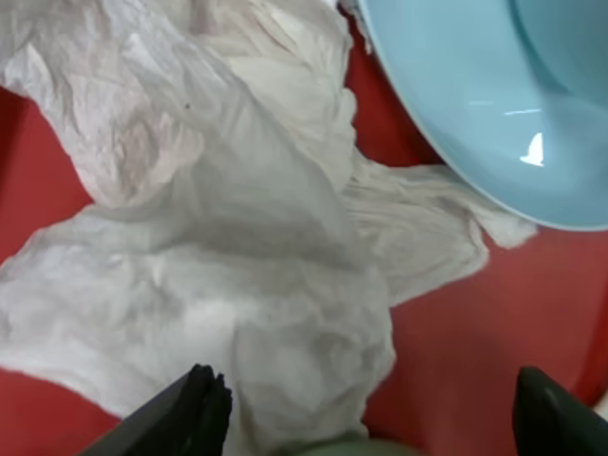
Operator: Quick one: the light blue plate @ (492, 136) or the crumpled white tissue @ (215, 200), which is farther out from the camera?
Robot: the light blue plate
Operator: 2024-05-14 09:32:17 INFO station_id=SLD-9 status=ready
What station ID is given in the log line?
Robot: SLD-9
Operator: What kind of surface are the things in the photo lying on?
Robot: They are lying on a smooth red surface.
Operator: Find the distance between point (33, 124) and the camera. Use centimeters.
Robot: 11.2 centimeters
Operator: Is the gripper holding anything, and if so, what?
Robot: Nothing that can be seen clearly
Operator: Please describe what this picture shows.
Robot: Crumpled white tissue lies on a red surface beside a light blue plate, with two dark gripper fingers at the bottom and a bit of something green between them at the edge.
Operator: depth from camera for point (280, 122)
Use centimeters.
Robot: 11.5 centimeters
